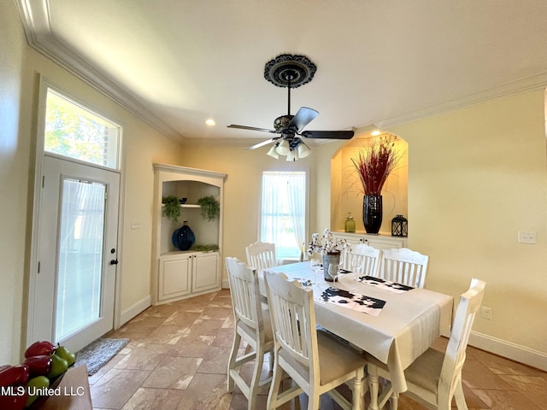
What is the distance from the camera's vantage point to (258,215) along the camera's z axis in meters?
4.24

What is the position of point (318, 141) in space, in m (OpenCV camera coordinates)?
(0.81, -1.15, 4.13)

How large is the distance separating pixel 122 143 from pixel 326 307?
2939 mm

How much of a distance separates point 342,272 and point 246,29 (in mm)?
2287

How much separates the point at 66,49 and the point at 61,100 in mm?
450

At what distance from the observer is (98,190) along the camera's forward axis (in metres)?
2.50

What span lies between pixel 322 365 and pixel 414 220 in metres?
2.42

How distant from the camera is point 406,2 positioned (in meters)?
1.45

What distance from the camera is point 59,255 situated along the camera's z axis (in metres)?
2.07

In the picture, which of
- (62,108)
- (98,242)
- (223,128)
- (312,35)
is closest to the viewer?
(312,35)

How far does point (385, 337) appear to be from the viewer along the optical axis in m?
1.21

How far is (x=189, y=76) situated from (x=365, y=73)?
1738mm

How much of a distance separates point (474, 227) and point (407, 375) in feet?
6.72

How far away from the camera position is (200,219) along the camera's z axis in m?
4.35

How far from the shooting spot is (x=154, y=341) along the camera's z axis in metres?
2.54

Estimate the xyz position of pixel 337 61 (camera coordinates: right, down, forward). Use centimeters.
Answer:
(56, -127, 201)

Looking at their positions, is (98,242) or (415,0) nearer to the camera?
(415,0)

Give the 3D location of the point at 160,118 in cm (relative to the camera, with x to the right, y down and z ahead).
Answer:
(-169, -130, 341)

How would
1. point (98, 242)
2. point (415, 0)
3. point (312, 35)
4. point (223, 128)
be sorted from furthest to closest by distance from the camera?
point (223, 128) > point (98, 242) > point (312, 35) > point (415, 0)

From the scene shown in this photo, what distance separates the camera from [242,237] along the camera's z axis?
4270 mm

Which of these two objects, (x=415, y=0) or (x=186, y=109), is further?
(x=186, y=109)

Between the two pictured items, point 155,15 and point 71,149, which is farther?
point 71,149

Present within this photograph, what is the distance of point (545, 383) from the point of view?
198 centimetres
